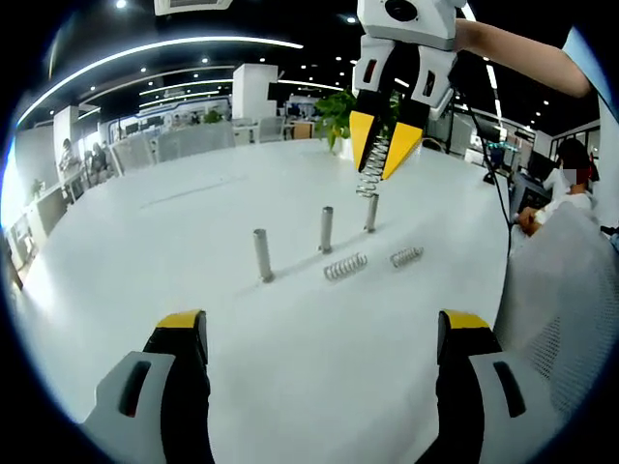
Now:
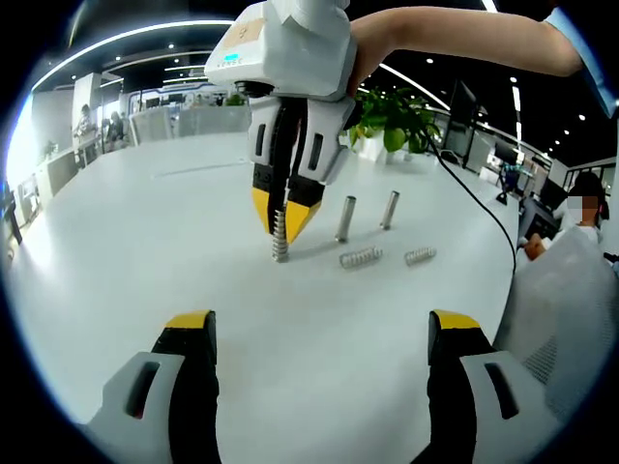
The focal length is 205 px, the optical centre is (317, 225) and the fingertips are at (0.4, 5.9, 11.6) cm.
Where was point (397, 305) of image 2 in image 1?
[387, 311]
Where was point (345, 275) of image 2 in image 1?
[331, 286]
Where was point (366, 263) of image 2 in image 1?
[350, 271]
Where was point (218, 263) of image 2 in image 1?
[209, 289]
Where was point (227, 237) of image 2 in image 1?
[216, 262]
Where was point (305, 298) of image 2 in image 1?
[293, 315]
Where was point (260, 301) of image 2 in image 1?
[252, 323]
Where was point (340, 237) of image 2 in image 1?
[324, 248]
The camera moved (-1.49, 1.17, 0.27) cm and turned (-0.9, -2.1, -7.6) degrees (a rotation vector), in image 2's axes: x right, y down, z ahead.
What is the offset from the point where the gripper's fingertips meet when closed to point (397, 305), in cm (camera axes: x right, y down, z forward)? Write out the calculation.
Same point in image 1: (387, 311)
Lens distortion: too large to triangulate
Estimated depth ~ 17.4 cm
Right of the camera ~ 7.7 cm
Down from the camera ~ 7.7 cm
From the fingertips = (right, down, depth) - fingertips = (7.7, 7.7, 17.4) - (0.4, 5.9, 11.6) = (7.3, 1.8, 5.8) cm
Between the fingers? no
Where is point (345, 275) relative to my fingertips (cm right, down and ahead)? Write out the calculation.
Same point in image 1: (331, 286)
Lens distortion: small
Corrected for the turn = (331, 286) rotated by (0.9, 2.1, 7.6) degrees = (330, 284)
Disparity in x = 330 - 345 = -15 px
Pixels from centre = 330 - 317 = 13 px
Depth = (focal length * move right - pixels from centre * move ahead) / disparity = (205 * (-1.49) - 13 * 0.27) / (-15) = (-305.45 - 3.51) / (-15) = -308.96 / (-15) = 20.6 cm
Right of the camera ~ 2.9 cm
Down from the camera ~ 5.2 cm
From the fingertips = (right, down, depth) - fingertips = (2.9, 5.2, 20.6) - (0.4, 5.9, 11.6) = (2.5, -0.7, 9.0) cm
Between the fingers? no
